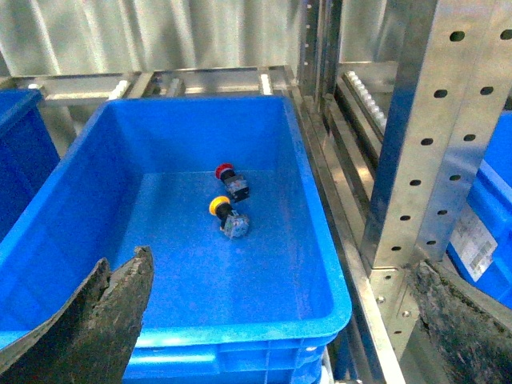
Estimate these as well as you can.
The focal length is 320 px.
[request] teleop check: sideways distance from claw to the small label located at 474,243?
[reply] Best guess: 259 millimeters right.
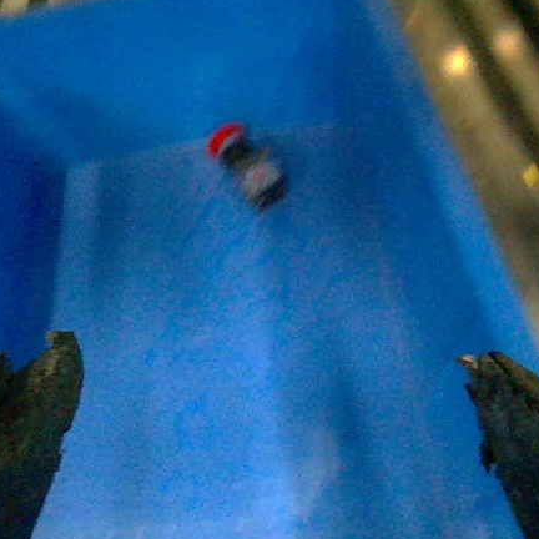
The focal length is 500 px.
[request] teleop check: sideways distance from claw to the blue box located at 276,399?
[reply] Best guess: 21 millimeters right.
